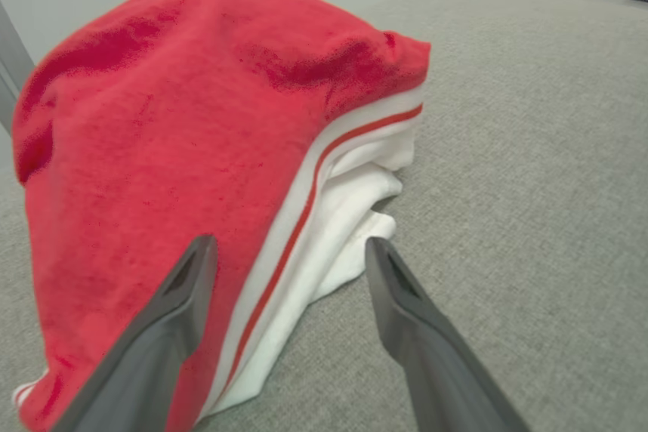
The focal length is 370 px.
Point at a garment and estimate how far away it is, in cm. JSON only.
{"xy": [200, 105], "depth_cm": 11.7}
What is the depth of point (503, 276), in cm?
14.5
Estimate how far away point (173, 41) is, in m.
0.122
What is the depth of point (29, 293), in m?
0.165
